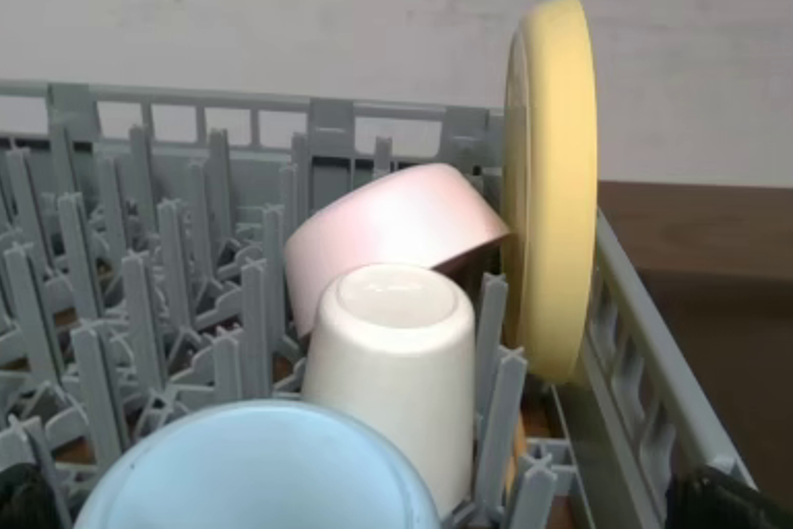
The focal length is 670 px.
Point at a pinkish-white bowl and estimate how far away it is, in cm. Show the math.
Position in the image: (416, 218)
Endpoints: (287, 284), (476, 190)
Span in the image = √((476 − 287)² + (284 − 190)²) = 211 px
Real span ≈ 10.2 cm
Distance = focal length × real span ÷ span in the image = 670 × 10.2 ÷ 211 = 32.4 cm
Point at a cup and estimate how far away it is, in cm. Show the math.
Position in the image: (391, 348)
Endpoints: (304, 383), (474, 393)
Span in the image = √((474 − 304)² + (393 − 383)²) = 170 px
Real span ≈ 6.3 cm
Distance = focal length × real span ÷ span in the image = 670 × 6.3 ÷ 170 = 24.8 cm
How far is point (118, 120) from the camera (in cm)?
50.6
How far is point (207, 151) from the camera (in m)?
0.50
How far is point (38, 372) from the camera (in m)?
0.33
